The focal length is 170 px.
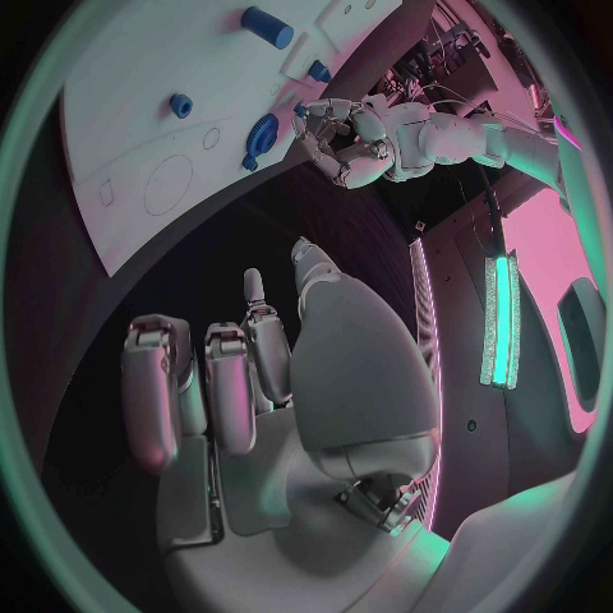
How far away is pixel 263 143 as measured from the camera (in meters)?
0.207

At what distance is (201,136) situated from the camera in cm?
12.7

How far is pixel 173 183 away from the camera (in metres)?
0.141

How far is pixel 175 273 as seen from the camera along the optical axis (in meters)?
0.244

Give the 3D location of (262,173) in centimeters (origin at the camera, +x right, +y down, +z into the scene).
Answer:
(-10.4, -28.6, 40.1)

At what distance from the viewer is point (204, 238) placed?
288 mm

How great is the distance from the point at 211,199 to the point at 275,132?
0.555ft

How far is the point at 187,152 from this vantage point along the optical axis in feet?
0.419

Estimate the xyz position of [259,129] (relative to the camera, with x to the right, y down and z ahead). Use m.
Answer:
(-0.057, -0.196, 0.186)

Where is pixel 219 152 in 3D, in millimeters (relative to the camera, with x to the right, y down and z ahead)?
(-105, -158, 171)

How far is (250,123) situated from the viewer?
0.567ft

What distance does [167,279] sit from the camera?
0.233 meters

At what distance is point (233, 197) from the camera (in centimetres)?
33.7
